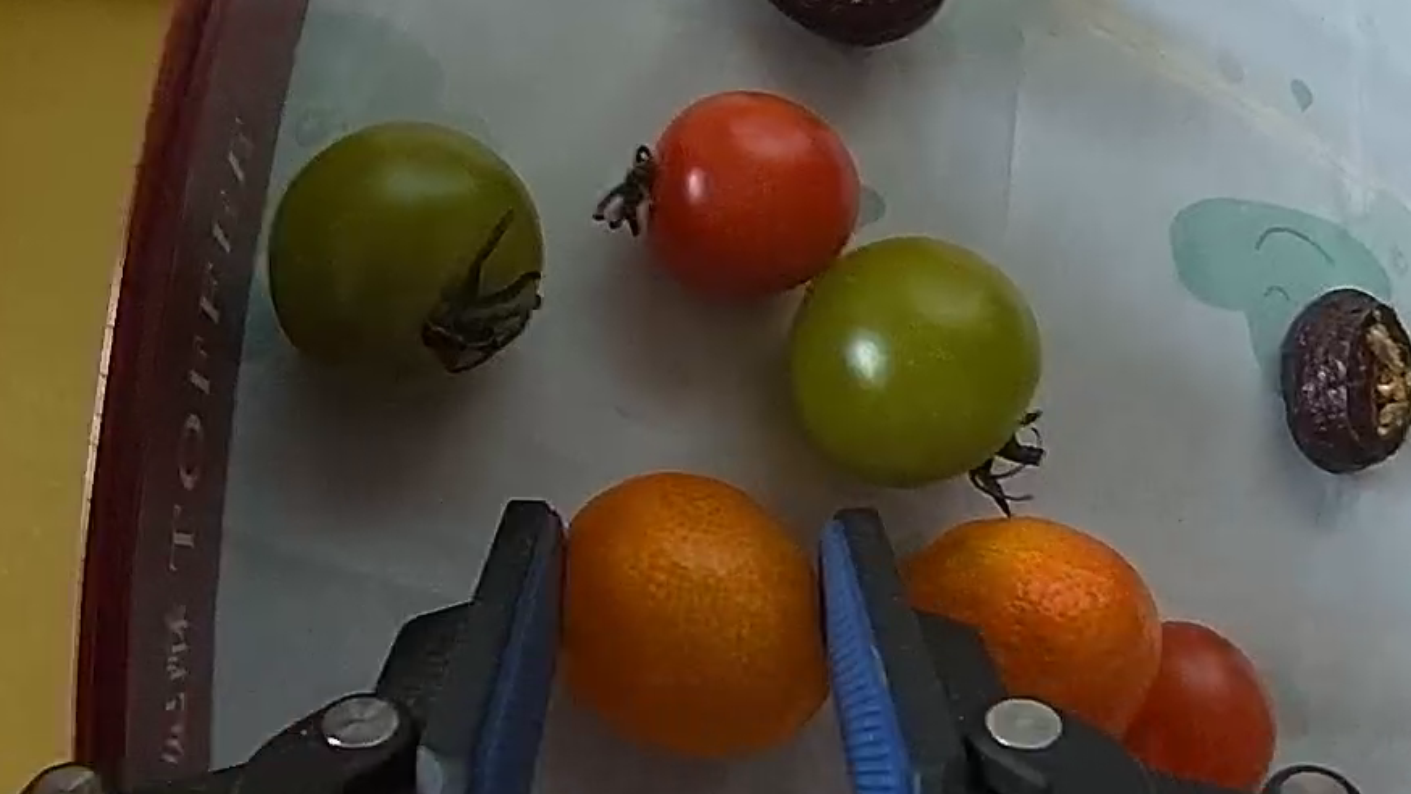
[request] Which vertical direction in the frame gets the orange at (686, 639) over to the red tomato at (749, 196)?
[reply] Up
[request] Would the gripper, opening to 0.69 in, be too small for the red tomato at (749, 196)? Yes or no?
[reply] Yes
